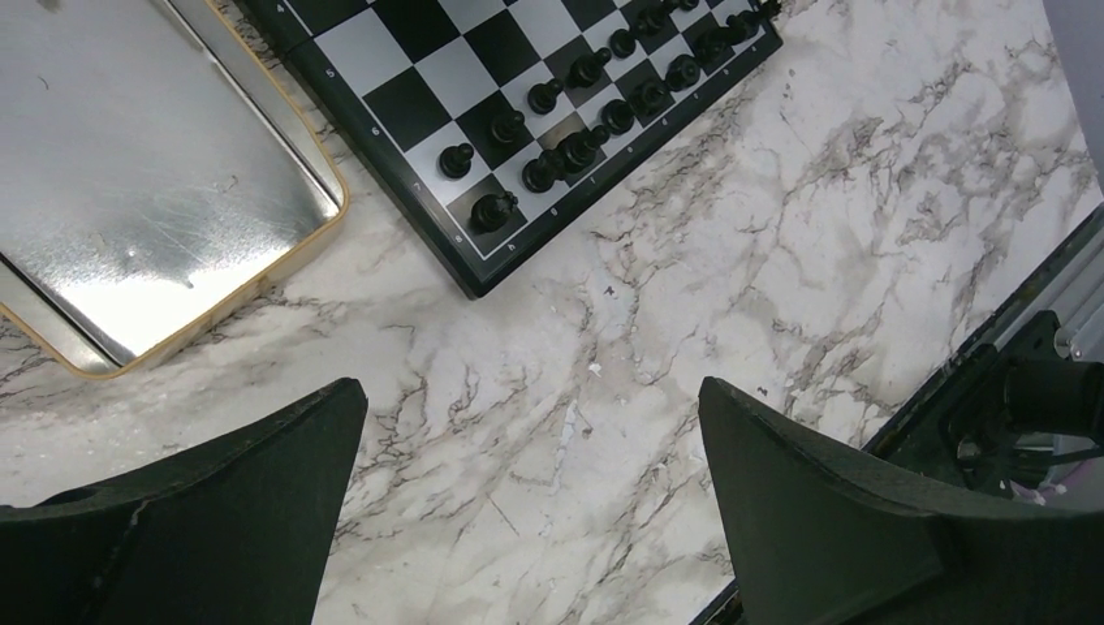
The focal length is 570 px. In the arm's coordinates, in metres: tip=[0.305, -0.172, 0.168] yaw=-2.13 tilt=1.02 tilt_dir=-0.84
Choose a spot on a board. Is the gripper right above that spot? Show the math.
Board: at (415, 68)
Where the gripper would land: (417, 381)
Error right in the image ≈ -0.009 m
Error up in the image ≈ 0.154 m
Image right, in the arm's axes = (cos(yaw), sin(yaw)) = (cos(-2.13), sin(-2.13)) = (-0.531, -0.848)
Image up, in the arm's axes = (-sin(yaw), cos(yaw)) = (0.848, -0.531)
Move = error right × image right + error up × image up = -0.009 × (-0.531, -0.848) + 0.154 × (0.848, -0.531) = (0.135, -0.074) m
Target = tip + move = (0.305, -0.172) + (0.135, -0.074) = (0.440, -0.246) m
Length of the move = √(0.135² + (-0.074)²) = 0.154 m
Lined up (within 0.02 m)? 0.154 ≥ 0.02, so no
